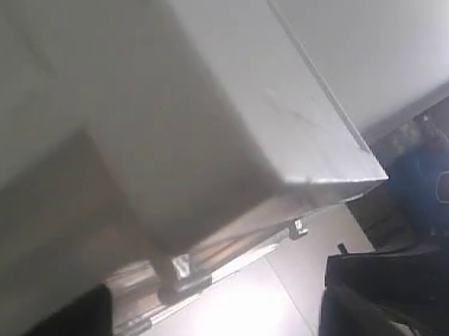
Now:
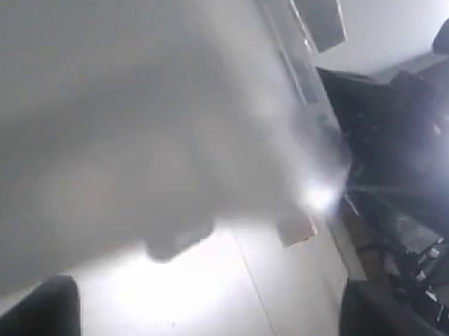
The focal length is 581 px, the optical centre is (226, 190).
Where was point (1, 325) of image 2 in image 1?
on the gripper
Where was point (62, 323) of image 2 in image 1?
on the gripper
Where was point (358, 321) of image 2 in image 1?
on the gripper
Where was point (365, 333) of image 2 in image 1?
on the gripper
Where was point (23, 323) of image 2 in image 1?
on the gripper
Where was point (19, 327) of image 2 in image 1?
on the gripper
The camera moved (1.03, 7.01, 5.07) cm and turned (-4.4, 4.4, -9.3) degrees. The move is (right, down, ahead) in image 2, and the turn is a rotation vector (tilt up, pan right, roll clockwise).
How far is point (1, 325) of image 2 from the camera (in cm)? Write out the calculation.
Same point in image 1: it moves with the camera, so can't triangulate
Depth ≈ 9.1 cm
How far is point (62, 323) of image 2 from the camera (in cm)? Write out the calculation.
Same point in image 1: it moves with the camera, so can't triangulate
Depth ≈ 10.3 cm
